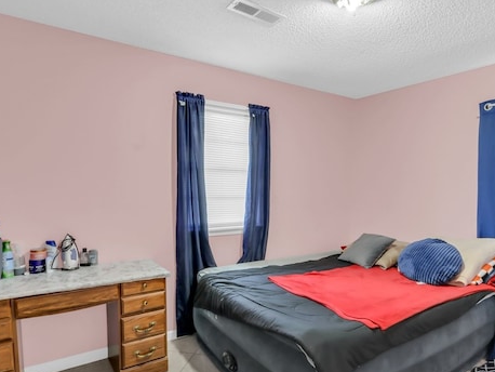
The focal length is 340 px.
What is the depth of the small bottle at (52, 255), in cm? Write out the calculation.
Edges: (50, 239), (51, 270)
Physical size ≈ 21.5 cm
Apparent size = sqrt((51 - 50)^2 + (270 - 239)^2) = 31 px
Depth = focal length * physical size / apparent size = 340 * 21.5 / 31 = 235.8 cm
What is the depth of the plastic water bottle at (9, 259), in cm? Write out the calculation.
Edges: (8, 240), (8, 278)
Physical size ≈ 24.4 cm
Apparent size = 278 - 240 = 38 px
Depth = focal length * physical size / apparent size = 340 * 24.4 / 38 = 218.3 cm
